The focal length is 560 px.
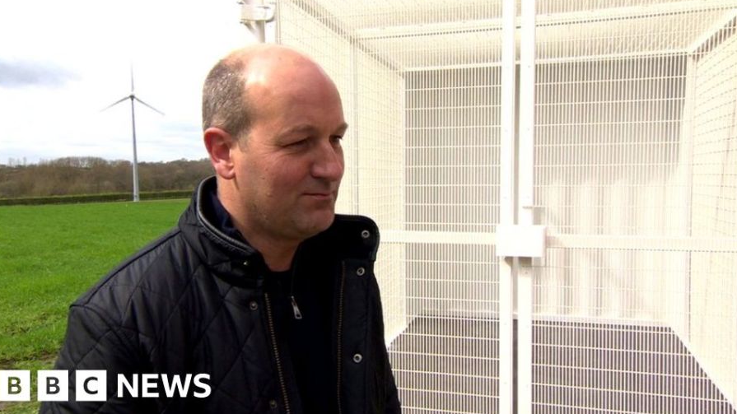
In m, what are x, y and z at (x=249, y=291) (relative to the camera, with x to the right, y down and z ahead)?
(-0.22, 0.16, 1.05)

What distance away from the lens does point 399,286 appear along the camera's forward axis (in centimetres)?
358

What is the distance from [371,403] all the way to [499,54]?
8.22 feet

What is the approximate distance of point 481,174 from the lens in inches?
143

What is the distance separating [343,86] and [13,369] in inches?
150

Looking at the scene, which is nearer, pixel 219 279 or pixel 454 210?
pixel 219 279

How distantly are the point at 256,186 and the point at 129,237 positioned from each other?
17111 millimetres

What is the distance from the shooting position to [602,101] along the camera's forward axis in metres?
2.84

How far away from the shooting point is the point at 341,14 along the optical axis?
299 centimetres

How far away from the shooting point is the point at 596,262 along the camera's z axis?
3260 mm

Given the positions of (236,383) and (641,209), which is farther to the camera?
(641,209)

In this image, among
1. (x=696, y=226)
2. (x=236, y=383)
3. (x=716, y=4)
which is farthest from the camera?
(x=696, y=226)

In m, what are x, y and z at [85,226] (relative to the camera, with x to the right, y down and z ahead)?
(-9.76, 0.68, 19.57)

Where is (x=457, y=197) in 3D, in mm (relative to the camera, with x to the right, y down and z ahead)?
(560, -62, 3544)

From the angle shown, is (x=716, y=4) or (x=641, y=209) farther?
(x=641, y=209)

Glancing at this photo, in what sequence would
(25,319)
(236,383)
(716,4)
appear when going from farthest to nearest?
(25,319) → (716,4) → (236,383)

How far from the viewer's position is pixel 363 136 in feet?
11.0

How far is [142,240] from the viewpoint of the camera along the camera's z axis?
16.0 m

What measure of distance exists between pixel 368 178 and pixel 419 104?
0.55 metres

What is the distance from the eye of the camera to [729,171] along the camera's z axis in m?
3.09

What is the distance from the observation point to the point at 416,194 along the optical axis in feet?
11.7

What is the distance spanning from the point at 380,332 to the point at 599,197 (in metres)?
2.45

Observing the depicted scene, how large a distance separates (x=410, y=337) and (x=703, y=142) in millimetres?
2065
